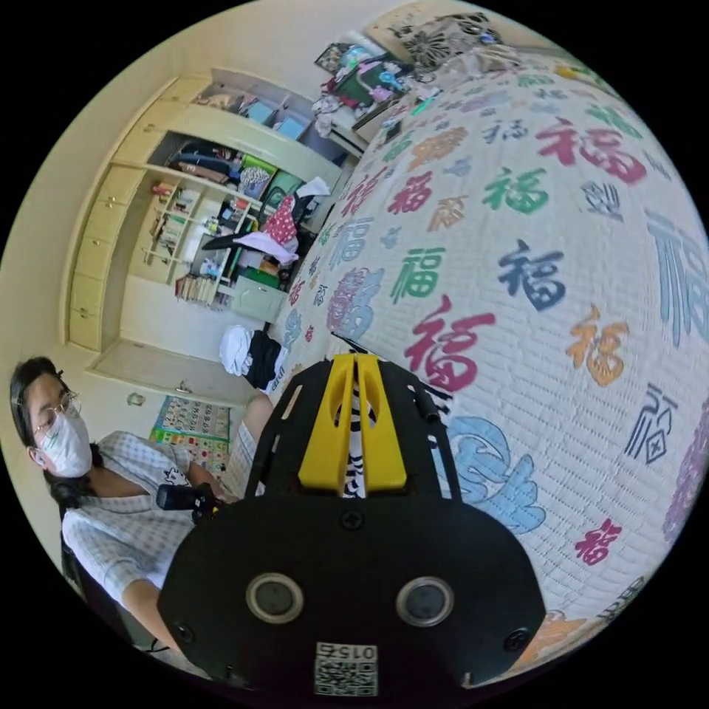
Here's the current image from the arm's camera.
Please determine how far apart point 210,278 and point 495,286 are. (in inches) Around 104 inches.
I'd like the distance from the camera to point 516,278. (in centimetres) That's 18 centimetres.
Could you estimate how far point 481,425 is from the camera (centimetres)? The depth is 19 centimetres.
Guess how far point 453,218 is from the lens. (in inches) Its depth is about 10 inches.
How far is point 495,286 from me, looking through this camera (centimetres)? It's roughly 20 centimetres from the lens.
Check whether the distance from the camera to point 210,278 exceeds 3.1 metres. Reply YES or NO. NO.
